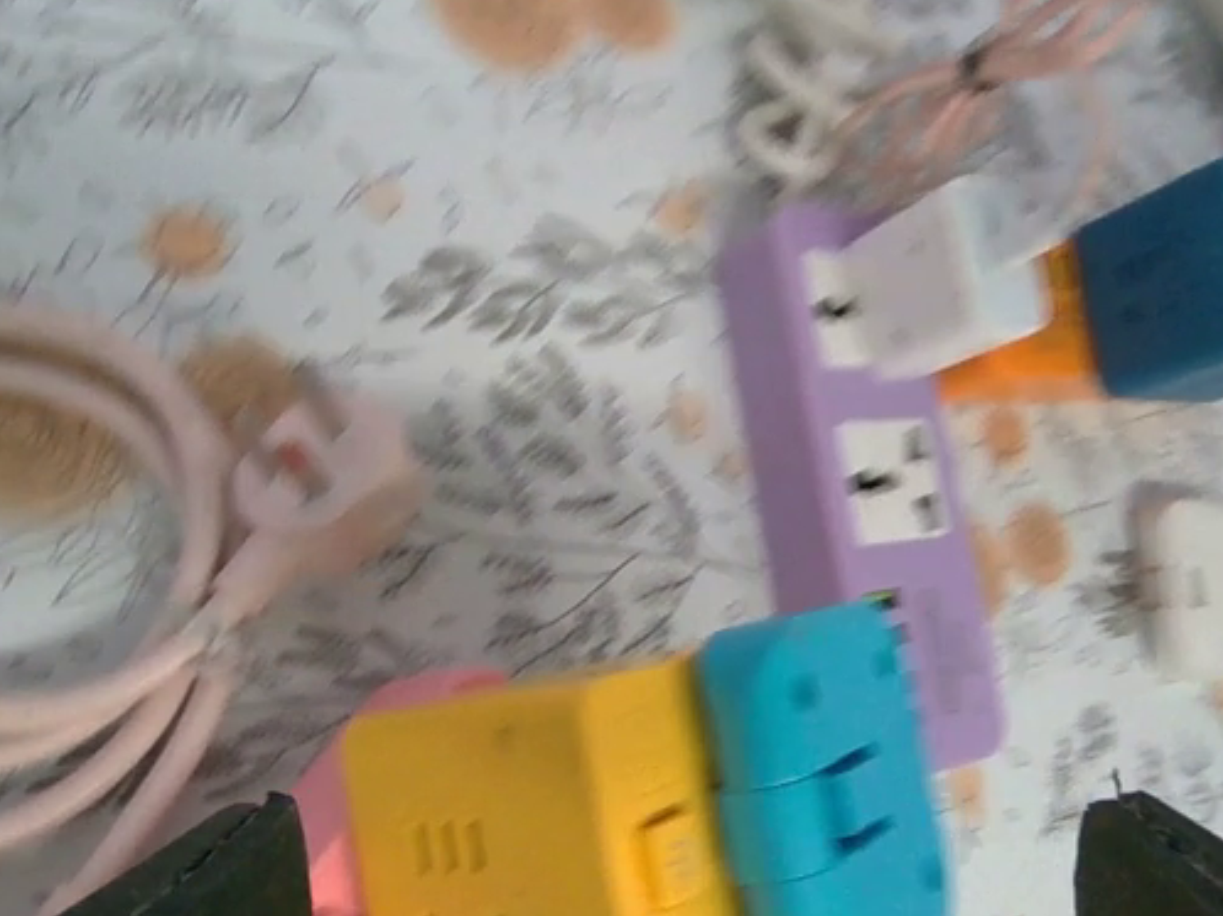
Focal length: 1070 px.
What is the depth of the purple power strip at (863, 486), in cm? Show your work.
Actual span ≈ 5.6 cm
Edge pixels: (759, 509), (951, 468)
Span in the image = √((951 - 759)² + (509 - 468)²) = 196 px
Depth = focal length · actual span / span in the image = 1070 · 5.6 / 196 = 30.6 cm
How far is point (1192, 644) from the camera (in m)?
0.373
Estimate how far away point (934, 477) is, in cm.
30.1
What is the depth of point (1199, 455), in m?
0.421
